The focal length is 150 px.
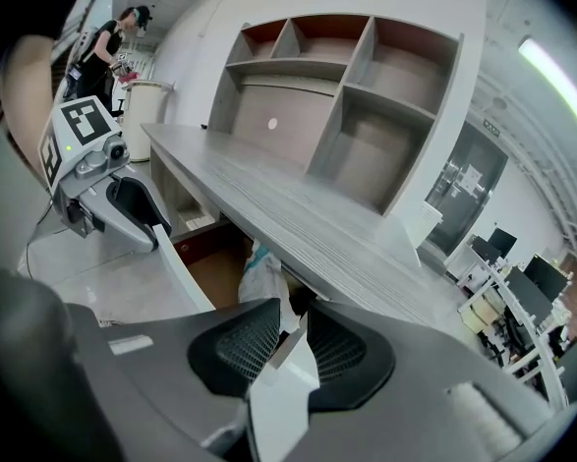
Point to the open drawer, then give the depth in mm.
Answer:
(207, 272), 212 mm

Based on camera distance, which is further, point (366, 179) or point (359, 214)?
point (366, 179)

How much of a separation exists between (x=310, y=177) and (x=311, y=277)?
329 millimetres

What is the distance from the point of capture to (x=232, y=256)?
0.25m

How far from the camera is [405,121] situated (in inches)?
11.29

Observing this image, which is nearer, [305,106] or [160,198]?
[160,198]

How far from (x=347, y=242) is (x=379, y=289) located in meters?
0.06

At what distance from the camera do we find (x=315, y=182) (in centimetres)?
34.8

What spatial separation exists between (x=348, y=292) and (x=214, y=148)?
0.39m

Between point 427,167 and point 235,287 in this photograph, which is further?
point 427,167

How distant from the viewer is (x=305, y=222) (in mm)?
158

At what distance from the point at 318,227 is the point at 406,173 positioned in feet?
1.06

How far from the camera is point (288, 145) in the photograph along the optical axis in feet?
1.83

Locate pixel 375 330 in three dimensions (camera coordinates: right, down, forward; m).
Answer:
(0.042, 0.049, 0.057)

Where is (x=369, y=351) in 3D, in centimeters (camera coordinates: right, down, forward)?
(3.3, 5.0, 4.7)

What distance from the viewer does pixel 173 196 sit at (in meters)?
0.66

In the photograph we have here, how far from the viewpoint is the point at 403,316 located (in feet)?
0.29

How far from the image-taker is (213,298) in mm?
186
